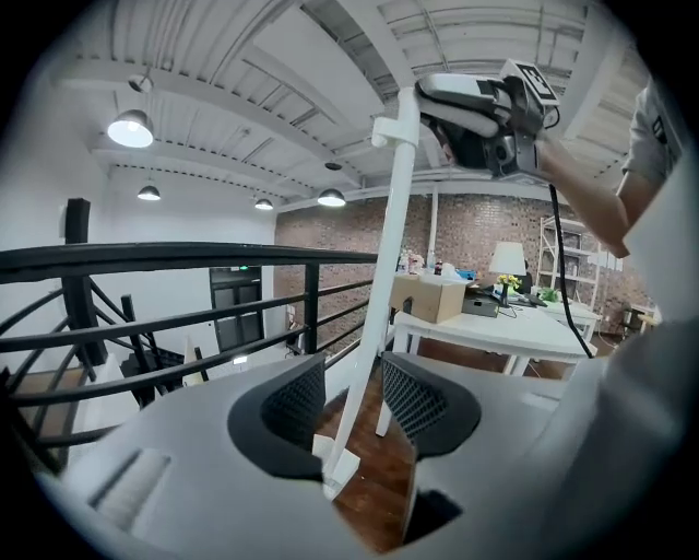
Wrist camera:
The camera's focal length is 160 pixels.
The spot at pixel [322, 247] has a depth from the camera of 4.917 m.
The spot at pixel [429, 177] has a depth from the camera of 2.782 m.
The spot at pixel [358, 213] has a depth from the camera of 4.150 m.
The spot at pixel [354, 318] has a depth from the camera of 4.543 m.
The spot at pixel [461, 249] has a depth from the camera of 2.910 m.
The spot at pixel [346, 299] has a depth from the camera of 4.634 m.
